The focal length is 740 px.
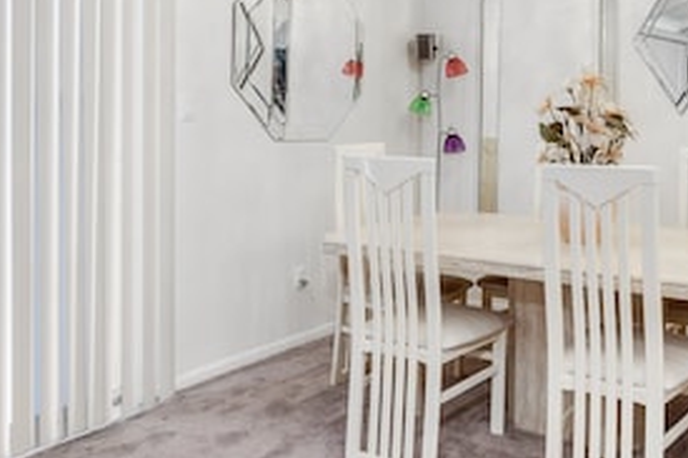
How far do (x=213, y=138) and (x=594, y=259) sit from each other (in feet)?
7.03

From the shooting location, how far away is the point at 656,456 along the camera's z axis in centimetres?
207

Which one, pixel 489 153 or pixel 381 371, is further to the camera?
pixel 489 153

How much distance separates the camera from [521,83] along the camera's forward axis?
446 centimetres

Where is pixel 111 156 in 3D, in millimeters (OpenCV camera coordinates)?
(-895, -318, 3281)

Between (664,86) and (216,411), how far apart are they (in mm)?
2720

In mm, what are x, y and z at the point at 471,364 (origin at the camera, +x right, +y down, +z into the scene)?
(638, 646, 3669)

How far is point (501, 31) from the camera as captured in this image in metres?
4.49

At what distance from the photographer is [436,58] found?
478cm

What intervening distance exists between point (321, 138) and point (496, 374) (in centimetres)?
184

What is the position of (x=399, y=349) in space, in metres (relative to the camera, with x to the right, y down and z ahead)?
(0.21, 0.41, 2.67)

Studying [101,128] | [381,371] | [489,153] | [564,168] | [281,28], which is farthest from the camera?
[489,153]

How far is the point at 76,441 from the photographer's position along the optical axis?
3229mm

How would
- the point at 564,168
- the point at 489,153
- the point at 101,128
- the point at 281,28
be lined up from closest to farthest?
the point at 564,168 → the point at 101,128 → the point at 281,28 → the point at 489,153

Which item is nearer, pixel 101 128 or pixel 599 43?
pixel 101 128

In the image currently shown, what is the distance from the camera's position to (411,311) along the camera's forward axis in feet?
8.56

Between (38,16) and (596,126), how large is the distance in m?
2.07

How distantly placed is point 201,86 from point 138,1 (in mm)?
487

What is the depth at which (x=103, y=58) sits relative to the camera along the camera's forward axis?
10.4ft

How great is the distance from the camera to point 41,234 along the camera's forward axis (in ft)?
10.2

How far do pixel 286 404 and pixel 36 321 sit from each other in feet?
3.25

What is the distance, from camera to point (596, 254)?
207 centimetres

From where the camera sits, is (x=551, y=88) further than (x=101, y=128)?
Yes
